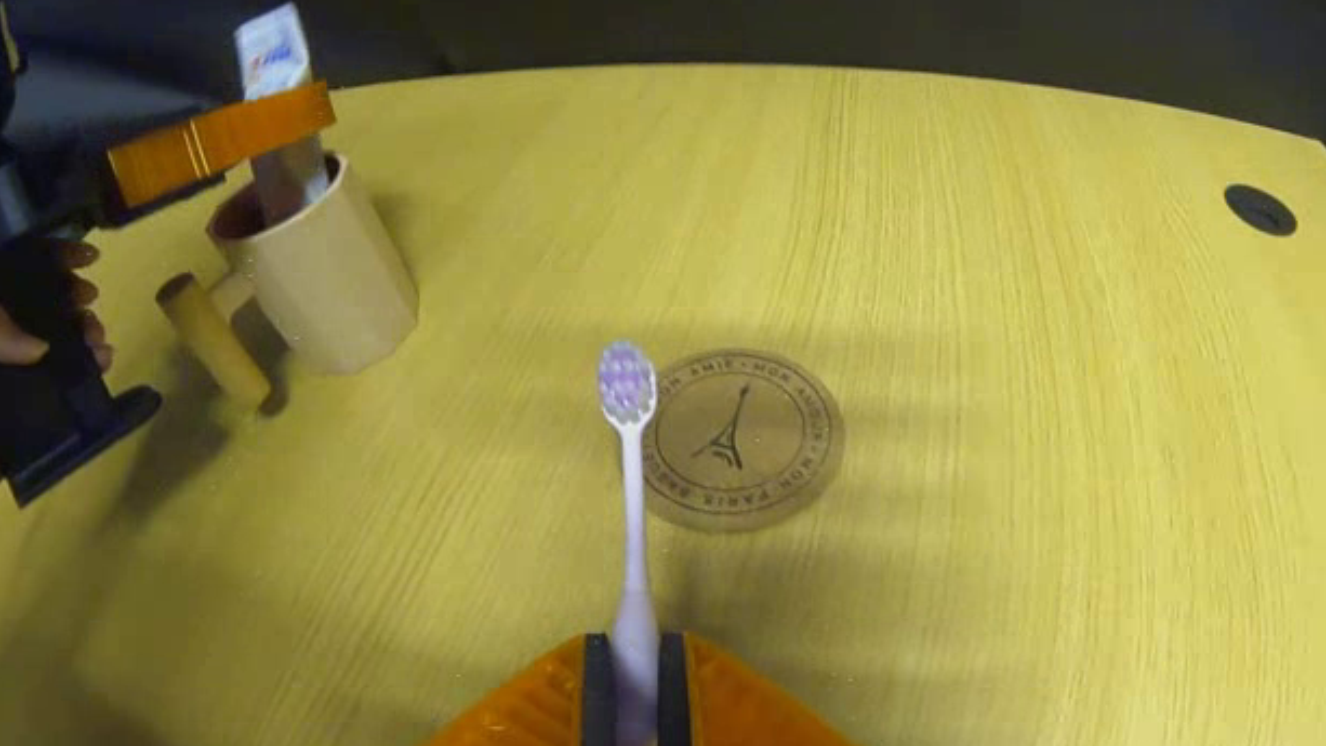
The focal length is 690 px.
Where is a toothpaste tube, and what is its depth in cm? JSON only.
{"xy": [273, 52], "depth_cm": 27.2}
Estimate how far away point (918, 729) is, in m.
0.172
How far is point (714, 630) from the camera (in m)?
0.214
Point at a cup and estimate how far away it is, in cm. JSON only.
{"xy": [345, 282], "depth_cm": 31.0}
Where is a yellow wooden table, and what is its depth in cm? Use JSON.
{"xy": [1058, 520], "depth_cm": 20.9}
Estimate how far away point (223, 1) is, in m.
0.482
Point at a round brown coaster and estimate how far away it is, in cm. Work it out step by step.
Location: (745, 437)
Opposite edges: (647, 441), (840, 441)
Size in the image = 840 - 647 = 193 px
Physical size ≈ 7.7 cm
Depth = focal length × physical size / size in the image = 690 × 7.7 / 193 = 27.5 cm
